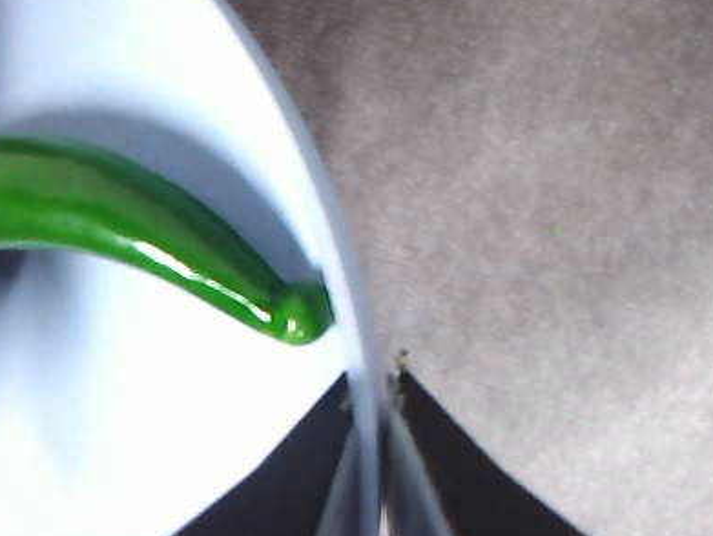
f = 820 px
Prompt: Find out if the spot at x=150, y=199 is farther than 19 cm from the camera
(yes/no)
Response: No.

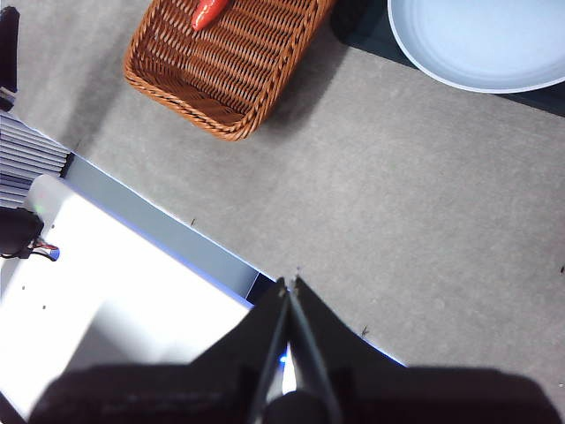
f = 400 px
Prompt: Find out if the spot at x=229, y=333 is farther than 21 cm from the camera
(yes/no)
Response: No.

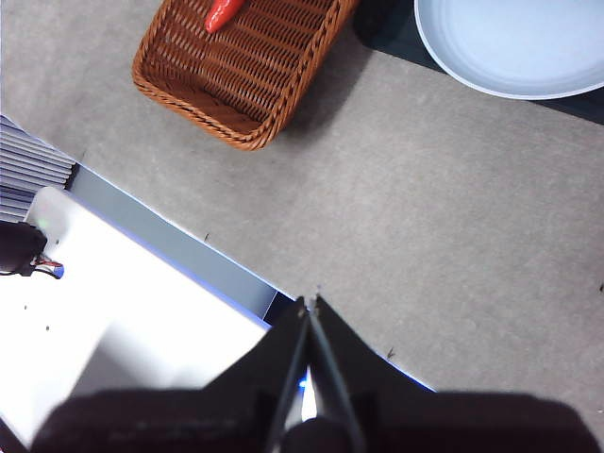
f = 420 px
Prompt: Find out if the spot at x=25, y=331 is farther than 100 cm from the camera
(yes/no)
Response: No.

